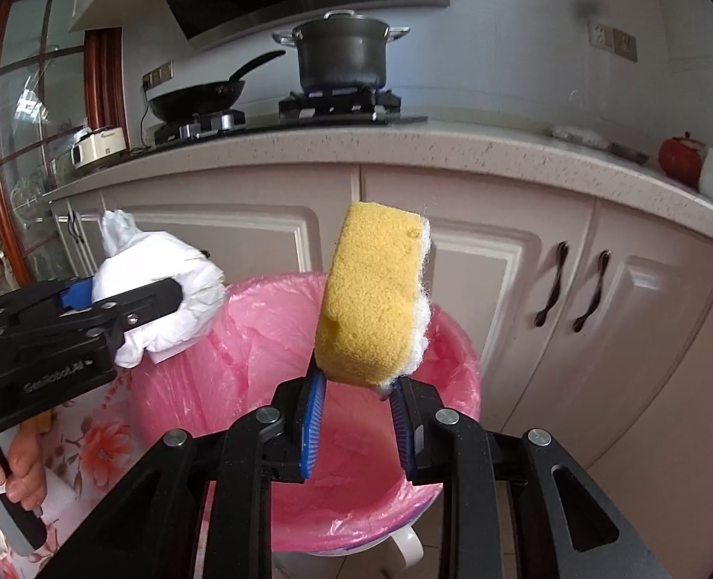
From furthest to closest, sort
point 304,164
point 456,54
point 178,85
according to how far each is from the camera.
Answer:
point 178,85, point 456,54, point 304,164

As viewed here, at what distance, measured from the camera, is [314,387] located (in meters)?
0.093

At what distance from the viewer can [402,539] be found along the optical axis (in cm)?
27.1

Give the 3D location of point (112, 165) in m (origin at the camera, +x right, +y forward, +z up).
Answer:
(-0.624, 0.543, 0.314)

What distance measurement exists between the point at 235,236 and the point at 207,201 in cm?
8.2

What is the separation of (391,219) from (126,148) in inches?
70.21

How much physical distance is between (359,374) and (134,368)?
0.189 metres

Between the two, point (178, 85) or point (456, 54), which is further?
point (178, 85)

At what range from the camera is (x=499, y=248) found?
0.351 meters

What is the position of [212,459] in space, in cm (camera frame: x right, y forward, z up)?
(-3.8, 6.5, -4.5)

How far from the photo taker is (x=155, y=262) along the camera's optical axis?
0.137 metres

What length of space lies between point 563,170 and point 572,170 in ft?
0.036

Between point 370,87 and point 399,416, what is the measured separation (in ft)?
1.954

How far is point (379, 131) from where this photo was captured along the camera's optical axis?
11.65 inches

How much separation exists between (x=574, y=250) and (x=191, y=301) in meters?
0.400

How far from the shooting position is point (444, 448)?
0.070m

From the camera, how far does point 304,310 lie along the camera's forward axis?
1.022ft

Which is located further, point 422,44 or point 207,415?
point 422,44

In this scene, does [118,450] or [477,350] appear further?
[477,350]

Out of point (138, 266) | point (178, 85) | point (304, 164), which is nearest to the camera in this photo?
point (138, 266)

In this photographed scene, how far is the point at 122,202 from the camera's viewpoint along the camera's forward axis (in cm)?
56.0

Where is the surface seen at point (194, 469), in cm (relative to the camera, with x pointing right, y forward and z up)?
(-4.2, 6.1, -4.7)

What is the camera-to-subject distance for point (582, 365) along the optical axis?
386 mm
